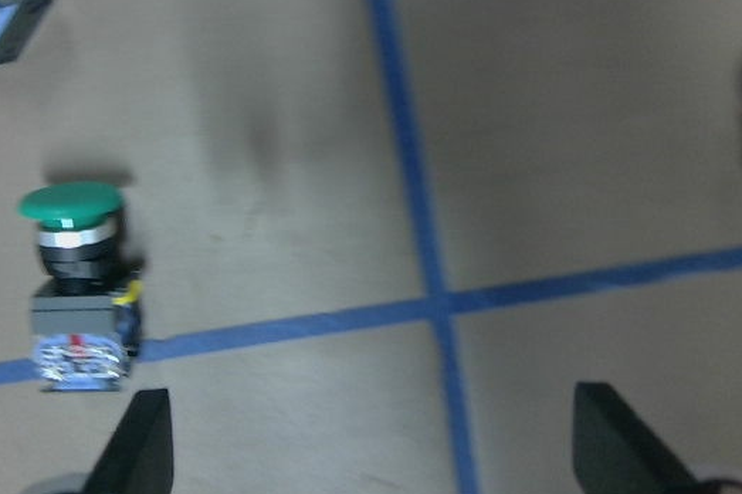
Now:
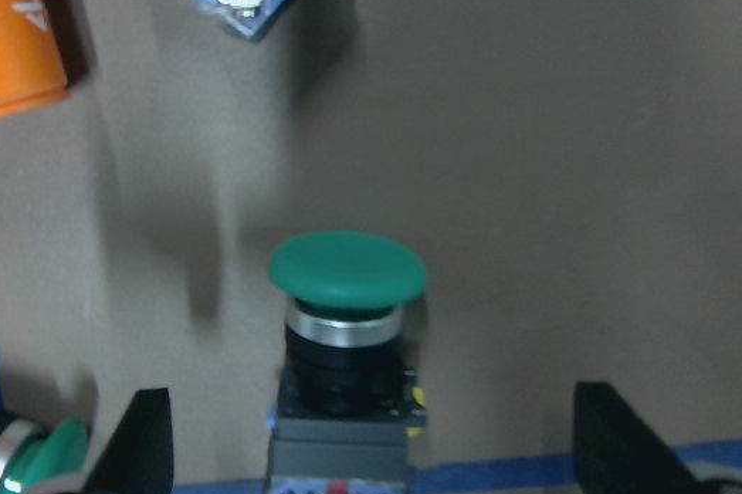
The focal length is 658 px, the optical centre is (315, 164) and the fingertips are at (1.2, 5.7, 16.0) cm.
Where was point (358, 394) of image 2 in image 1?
[82, 278]
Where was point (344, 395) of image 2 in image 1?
[75, 280]
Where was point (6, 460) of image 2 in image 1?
out of view
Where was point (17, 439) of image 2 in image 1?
out of view
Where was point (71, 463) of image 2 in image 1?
out of view
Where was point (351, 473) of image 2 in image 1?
[83, 330]
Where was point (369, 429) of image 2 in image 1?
[92, 300]
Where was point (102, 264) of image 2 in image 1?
out of view
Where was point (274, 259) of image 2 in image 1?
[26, 199]
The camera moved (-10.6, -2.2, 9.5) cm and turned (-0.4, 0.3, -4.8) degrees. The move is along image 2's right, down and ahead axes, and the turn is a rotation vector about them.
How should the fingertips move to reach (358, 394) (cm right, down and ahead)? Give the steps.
In image 1: (82, 278)
Lens distortion: small
Corrected for the turn = (82, 278) rotated by (0.4, -0.3, 4.8) degrees = (70, 253)
Parallax in x = 70 - 358 = -288 px
Pixels from centre = 70 - 315 = -245 px
Depth = (focal length × move right - pixels from centre × move ahead) / parallax = (658 × (-10.6) - (-245) × 9.5) / (-288) = (-6974.8 - (-2327.5)) / (-288) = -4647.3 / (-288) = 16.1 cm
Right of the camera = (x - centre x) × depth / focal length = (358 - 315) × 16.1 / 658 = 1.1 cm
Down from the camera = (y - centre y) × depth / focal length = (394 - 164) × 16.1 / 658 = 5.6 cm
From the fingertips = (right, down, depth) - fingertips = (1.1, 5.6, 16.1) - (1.2, 5.7, 16.0) = (-0.1, -0.1, 0.1) cm
If I closed now, would that point be between the fingertips? yes
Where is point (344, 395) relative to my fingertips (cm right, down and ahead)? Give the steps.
In image 1: (75, 280)
Lens distortion: small
Corrected for the turn = (75, 280) rotated by (0.4, -0.3, 4.8) degrees = (63, 255)
Parallax in x = 63 - 344 = -281 px
Pixels from centre = 63 - 315 = -252 px
Depth = (focal length × move right - pixels from centre × move ahead) / parallax = (658 × (-10.6) - (-252) × 9.5) / (-281) = (-6974.8 - (-2394)) / (-281) = -4580.8 / (-281) = 16.3 cm
Right of the camera = (x - centre x) × depth / focal length = (344 - 315) × 16.3 / 658 = 0.7 cm
Down from the camera = (y - centre y) × depth / focal length = (395 - 164) × 16.3 / 658 = 5.7 cm
From the fingertips = (right, down, depth) - fingertips = (0.7, 5.7, 16.3) - (1.2, 5.7, 16.0) = (-0.5, 0.0, 0.3) cm
If I closed now, would that point be between the fingertips? yes
